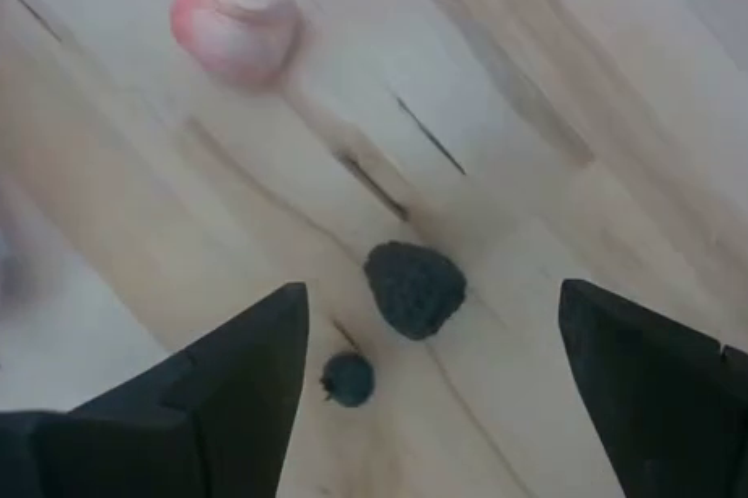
1. In a photo editor, should I drag the pink berry located at x=237, y=21 right or left to bring it horizontally closer to the dark berry located at x=416, y=291?
A: left B: right
B
2. Would the pink berry located at x=237, y=21 appear on the left or right if this photo were shown mirrored?
A: left B: right
B
3. If this image were a map with north pointing down, which of the pink berry located at x=237, y=21 or the dark berry located at x=416, y=291 would lie further north?
A: the pink berry B: the dark berry
B
4. In standard image coordinates, where y grows downward, which of the dark berry located at x=416, y=291 or the pink berry located at x=237, y=21 has the larger y value?
A: the pink berry B: the dark berry
B
